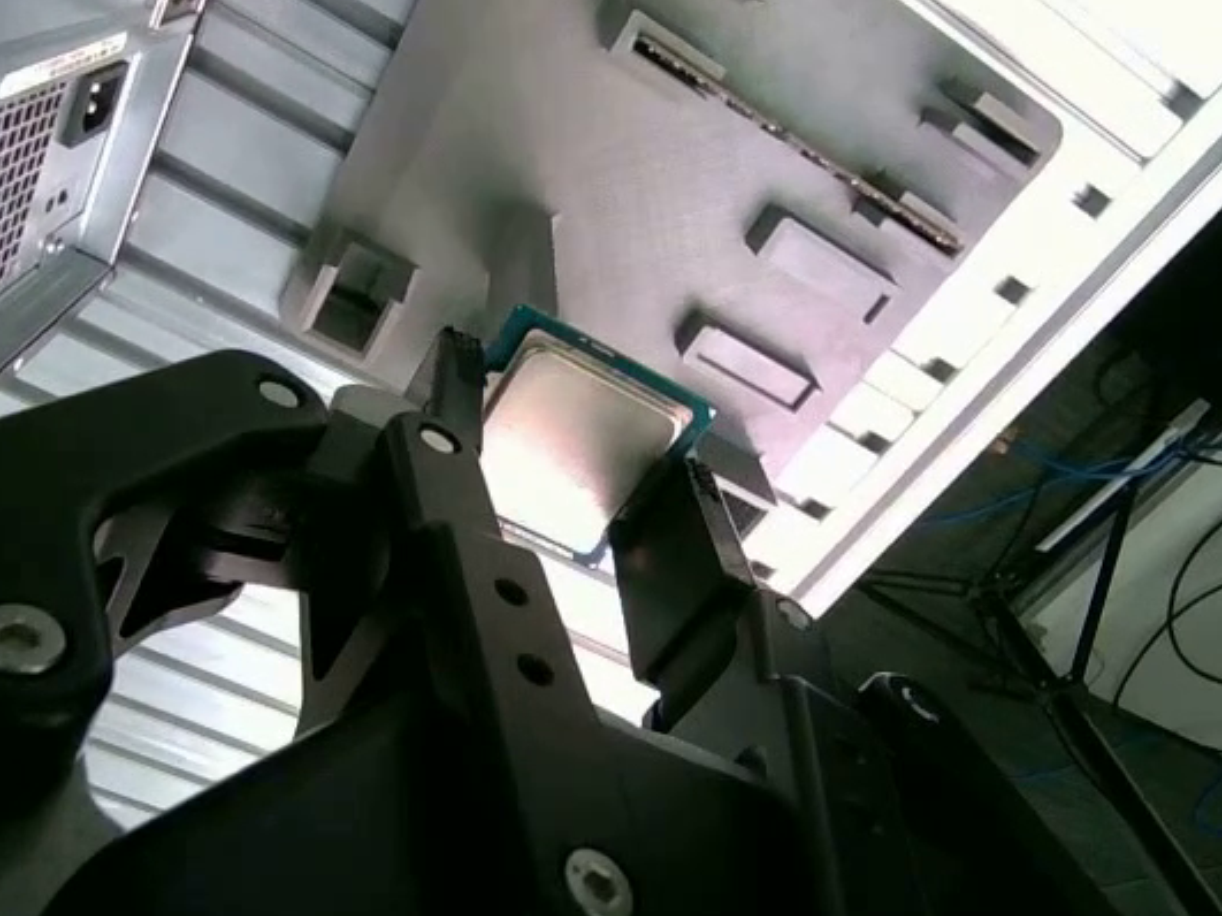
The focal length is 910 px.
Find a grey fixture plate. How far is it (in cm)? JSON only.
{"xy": [507, 113], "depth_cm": 31.7}
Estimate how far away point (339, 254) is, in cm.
31.9
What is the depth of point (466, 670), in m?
0.078
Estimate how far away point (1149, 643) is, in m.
1.389
